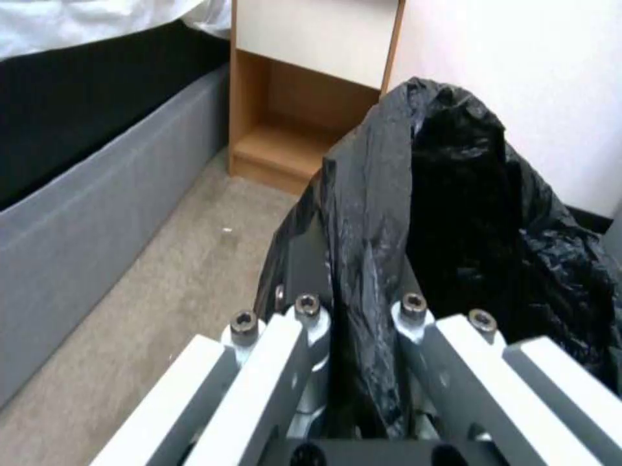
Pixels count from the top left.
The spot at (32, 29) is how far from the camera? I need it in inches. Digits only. 14.0
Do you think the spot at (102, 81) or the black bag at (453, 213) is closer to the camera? black bag at (453, 213)
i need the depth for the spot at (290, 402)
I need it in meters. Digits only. 0.078
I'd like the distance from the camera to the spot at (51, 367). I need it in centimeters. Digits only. 47.9
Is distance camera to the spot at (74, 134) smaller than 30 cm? no
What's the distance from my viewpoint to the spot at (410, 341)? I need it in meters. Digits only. 0.087
